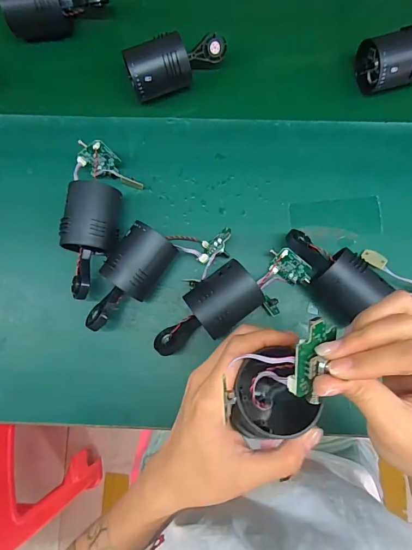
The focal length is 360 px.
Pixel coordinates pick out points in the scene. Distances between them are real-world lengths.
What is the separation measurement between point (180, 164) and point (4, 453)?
642 millimetres

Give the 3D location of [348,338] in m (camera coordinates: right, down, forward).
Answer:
(0.077, 0.034, 0.197)

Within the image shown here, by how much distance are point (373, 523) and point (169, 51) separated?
18.40 inches

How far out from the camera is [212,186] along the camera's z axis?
1.356 feet

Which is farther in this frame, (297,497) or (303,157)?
(303,157)

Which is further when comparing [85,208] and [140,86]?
[140,86]

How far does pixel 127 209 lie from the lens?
16.07 inches

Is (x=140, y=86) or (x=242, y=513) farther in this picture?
(x=140, y=86)

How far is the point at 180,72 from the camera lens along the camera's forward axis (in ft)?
1.325

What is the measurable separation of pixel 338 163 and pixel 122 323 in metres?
0.302

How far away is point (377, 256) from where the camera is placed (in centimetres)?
39.2

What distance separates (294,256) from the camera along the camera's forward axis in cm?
37.4

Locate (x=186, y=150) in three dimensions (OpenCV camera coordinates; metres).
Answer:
(-0.022, -0.145, 0.423)

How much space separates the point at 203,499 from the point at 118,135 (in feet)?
1.233

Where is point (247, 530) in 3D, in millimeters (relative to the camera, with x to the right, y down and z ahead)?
(30, 185, 264)

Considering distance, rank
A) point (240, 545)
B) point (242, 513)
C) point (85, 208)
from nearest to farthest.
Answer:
point (240, 545) → point (242, 513) → point (85, 208)

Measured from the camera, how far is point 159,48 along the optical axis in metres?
0.398

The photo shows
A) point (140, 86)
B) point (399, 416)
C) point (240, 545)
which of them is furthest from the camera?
point (140, 86)

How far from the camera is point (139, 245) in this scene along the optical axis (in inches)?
13.76

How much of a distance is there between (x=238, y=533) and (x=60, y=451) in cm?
99.6

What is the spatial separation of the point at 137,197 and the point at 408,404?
0.326 metres

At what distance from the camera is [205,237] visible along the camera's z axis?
1.329ft

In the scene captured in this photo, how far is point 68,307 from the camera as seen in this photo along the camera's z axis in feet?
1.426
